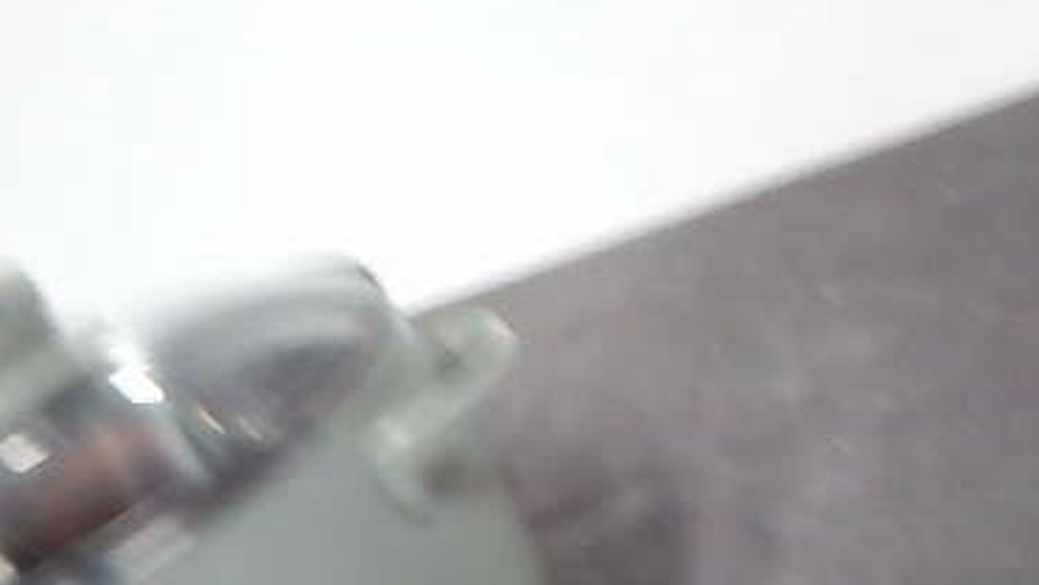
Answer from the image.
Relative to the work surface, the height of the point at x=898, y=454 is 0.0 in.
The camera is 9.5 in above the work surface.
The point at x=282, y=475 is 5.2 in above the work surface.
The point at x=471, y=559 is 2.8 in above the work surface.
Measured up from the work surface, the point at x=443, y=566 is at 3.1 in.
